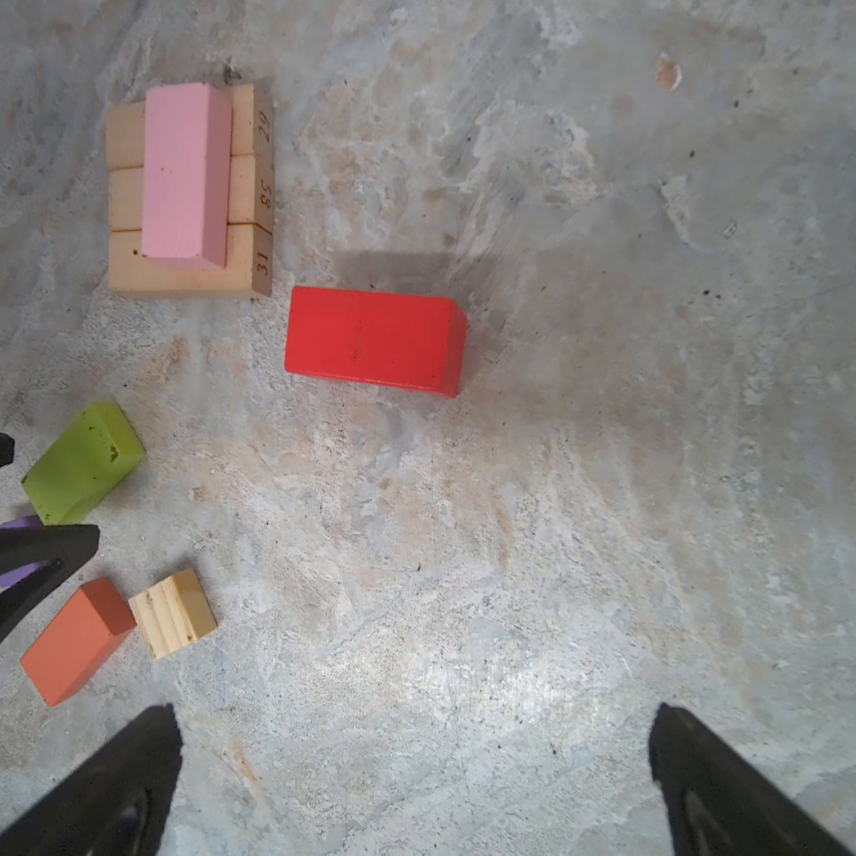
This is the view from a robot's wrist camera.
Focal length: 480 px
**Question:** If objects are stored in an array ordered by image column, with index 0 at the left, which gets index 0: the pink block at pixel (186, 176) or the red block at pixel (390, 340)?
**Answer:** The pink block.

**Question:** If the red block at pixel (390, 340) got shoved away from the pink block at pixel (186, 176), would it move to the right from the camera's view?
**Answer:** Yes.

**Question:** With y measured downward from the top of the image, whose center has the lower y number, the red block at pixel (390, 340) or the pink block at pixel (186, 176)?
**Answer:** The pink block.

